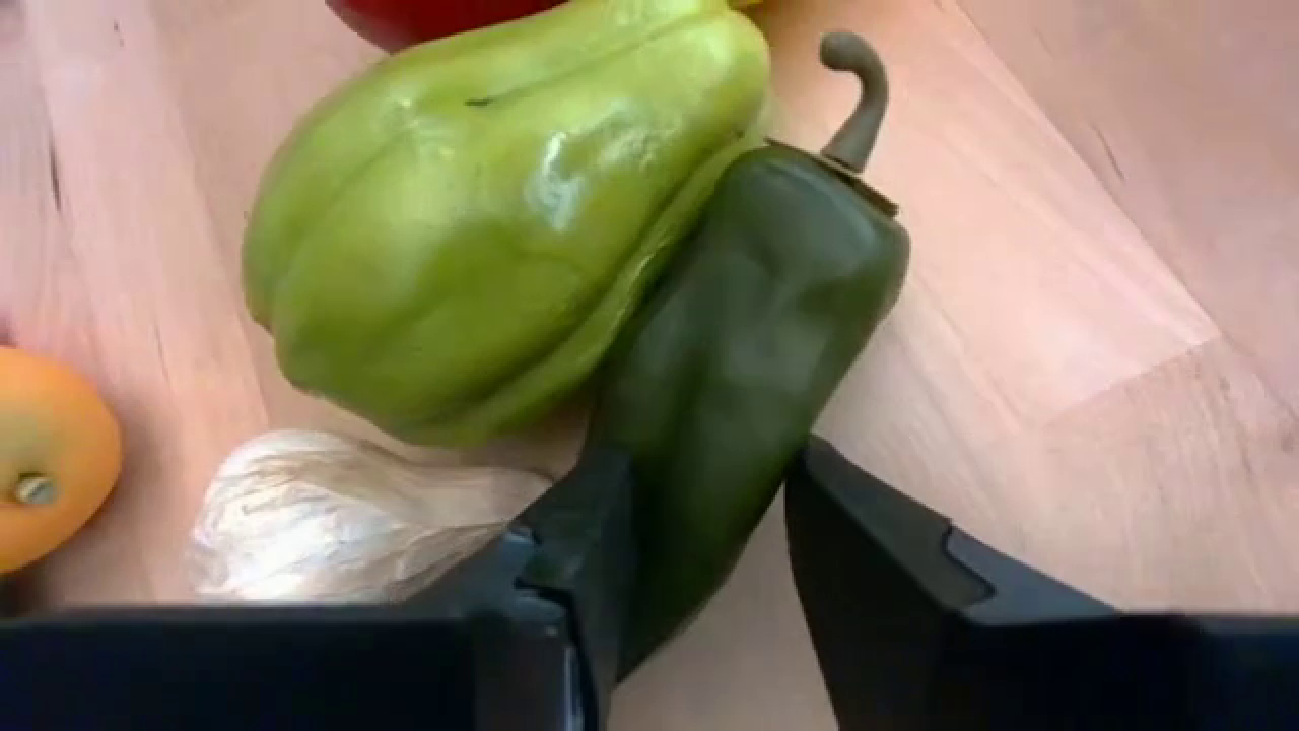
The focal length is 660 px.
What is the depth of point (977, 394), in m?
0.122
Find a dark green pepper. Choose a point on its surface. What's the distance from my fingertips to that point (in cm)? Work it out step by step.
Where the fingertips would meet: pixel (715, 479), depth ≈ 10.9 cm
Dark green pepper: pixel (745, 336), depth ≈ 9.6 cm
Forward = object depth - fingertip depth = 9.6 - 10.9 = -1.3 cm
Right of the fingertips ≈ 0.3 cm
Down from the fingertips ≈ -2.3 cm
Straight-line distance = √(forward² + right² + down²) = √((-1.3)² + 0.3² + (-2.3)²) = 2.7 cm
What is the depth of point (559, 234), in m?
0.099
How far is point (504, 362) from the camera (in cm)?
10.5
